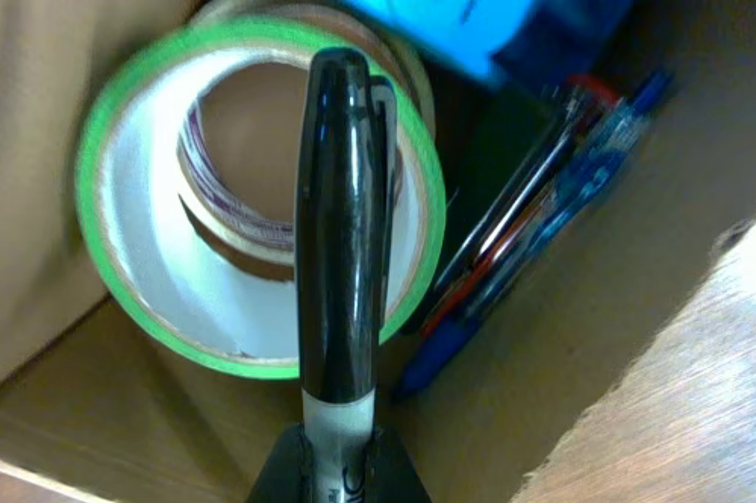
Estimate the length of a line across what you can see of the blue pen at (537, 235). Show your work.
Physical size ≈ 13.7 cm
Endpoints: (407, 397), (668, 74)
Size in the image = √((668 − 407)² + (397 − 74)²) = 415 px
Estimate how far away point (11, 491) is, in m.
0.272
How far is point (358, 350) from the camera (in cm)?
7.4
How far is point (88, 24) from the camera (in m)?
0.106
